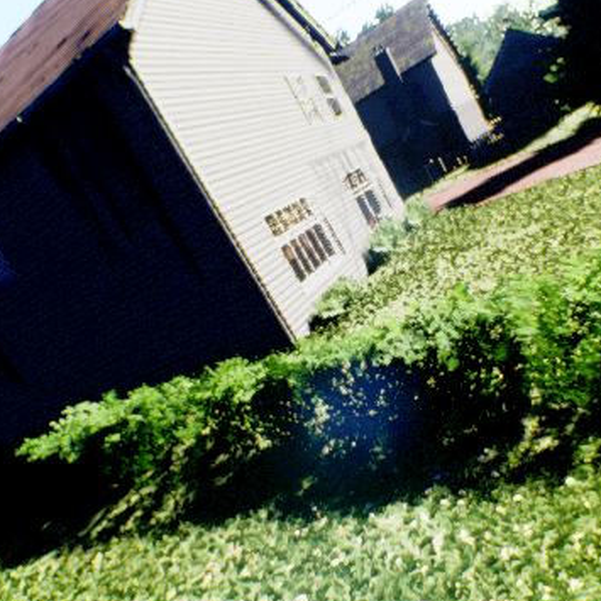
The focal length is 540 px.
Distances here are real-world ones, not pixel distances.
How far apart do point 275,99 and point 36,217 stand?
661 cm

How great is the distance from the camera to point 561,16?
25132 mm

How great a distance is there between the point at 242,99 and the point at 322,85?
589 centimetres

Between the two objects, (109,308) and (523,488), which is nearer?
(523,488)

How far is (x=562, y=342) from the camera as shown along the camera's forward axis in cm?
535

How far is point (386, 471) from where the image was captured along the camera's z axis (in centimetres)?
633

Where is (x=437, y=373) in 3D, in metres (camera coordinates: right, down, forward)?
(1.58, 0.83, 6.01)

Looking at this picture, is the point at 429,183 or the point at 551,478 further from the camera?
the point at 429,183

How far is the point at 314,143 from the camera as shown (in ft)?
51.9

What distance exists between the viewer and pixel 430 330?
585 cm

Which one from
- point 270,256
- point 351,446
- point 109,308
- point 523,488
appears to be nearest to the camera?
point 523,488

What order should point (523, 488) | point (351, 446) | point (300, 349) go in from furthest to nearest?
point (300, 349) → point (351, 446) → point (523, 488)

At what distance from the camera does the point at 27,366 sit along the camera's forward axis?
619 inches

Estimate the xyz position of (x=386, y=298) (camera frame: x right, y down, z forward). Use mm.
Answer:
(1931, -43, 11676)

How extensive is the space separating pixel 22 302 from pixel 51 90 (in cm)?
583

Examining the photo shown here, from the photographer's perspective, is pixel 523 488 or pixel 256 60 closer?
pixel 523 488

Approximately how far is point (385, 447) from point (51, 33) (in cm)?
1321

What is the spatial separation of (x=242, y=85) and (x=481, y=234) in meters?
7.19

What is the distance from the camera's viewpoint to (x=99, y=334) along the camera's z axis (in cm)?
1408

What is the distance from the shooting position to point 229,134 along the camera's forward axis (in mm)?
12490

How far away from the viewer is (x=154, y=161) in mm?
11412

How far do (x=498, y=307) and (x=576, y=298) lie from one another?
789 millimetres

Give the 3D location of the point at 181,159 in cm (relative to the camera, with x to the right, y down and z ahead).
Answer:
(-224, -275, 1098)
